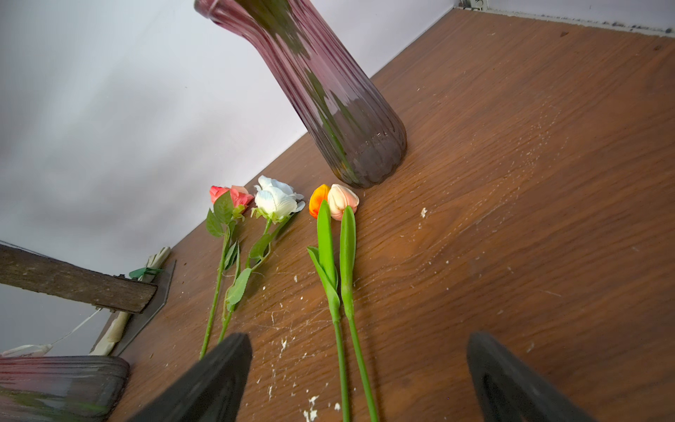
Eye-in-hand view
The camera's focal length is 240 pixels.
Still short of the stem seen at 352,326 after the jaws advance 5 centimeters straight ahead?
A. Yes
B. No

A.

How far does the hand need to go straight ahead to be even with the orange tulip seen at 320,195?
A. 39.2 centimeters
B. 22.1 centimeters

B.

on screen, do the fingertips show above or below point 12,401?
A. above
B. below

A.

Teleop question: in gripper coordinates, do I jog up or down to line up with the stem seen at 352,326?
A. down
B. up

A.

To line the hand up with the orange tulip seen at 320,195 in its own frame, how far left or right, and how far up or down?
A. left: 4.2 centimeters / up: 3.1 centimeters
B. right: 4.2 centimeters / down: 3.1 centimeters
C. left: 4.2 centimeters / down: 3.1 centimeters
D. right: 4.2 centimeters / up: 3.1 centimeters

C.

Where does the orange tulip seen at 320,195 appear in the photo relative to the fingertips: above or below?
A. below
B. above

B.

